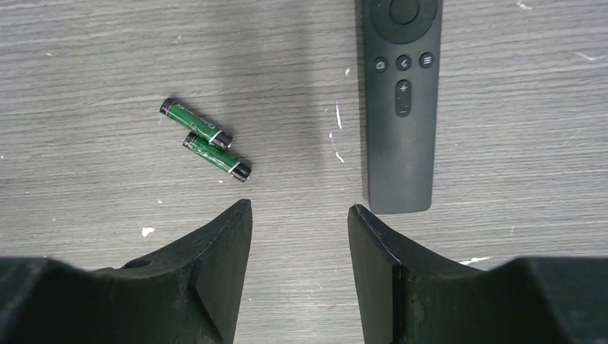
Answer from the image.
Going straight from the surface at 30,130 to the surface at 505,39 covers 28 cm.
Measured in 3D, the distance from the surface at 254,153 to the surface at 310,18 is 8 cm.
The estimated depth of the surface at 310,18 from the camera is 16 cm.
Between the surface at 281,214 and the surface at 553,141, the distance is 18 cm.
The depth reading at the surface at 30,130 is 19 cm.
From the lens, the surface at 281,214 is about 21 cm away.
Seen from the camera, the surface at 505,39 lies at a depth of 17 cm.
